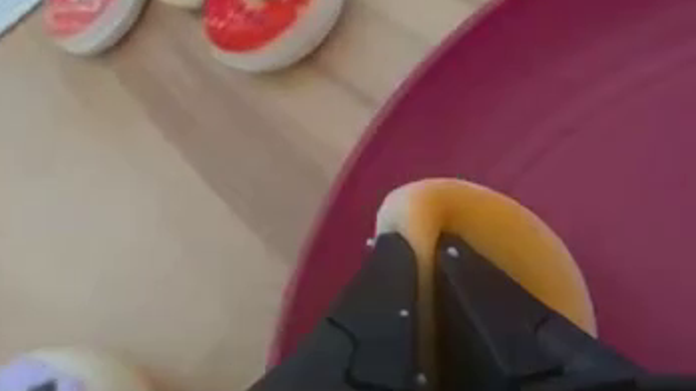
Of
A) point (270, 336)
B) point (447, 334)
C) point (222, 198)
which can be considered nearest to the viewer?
point (447, 334)

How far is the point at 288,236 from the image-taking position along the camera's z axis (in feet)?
0.579

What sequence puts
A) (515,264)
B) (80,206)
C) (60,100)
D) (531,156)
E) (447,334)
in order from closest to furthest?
1. (447,334)
2. (515,264)
3. (531,156)
4. (80,206)
5. (60,100)

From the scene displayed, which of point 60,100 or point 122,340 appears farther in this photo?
point 60,100

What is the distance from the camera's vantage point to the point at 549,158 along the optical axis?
0.138m

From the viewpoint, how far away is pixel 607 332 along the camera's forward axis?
12.3 centimetres

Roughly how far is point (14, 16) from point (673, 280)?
309mm

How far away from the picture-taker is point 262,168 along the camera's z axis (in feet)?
0.623

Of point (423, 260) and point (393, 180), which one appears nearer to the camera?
point (423, 260)

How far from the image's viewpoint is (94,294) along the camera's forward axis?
212 millimetres

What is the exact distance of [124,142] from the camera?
0.231m

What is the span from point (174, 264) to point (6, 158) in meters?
0.123

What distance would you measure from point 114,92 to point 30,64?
0.072 metres

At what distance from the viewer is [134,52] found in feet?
0.813

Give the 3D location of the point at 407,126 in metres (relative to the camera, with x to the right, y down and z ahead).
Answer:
(0.014, -0.016, 0.146)

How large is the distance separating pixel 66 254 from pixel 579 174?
174 millimetres

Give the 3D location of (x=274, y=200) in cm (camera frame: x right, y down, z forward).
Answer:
(-2.1, 0.1, 18.4)

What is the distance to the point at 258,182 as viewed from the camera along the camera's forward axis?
18.9cm

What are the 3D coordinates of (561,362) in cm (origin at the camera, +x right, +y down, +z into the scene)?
(2.1, 1.7, 6.6)

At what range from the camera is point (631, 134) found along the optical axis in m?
0.130

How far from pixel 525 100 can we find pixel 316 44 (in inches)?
2.90
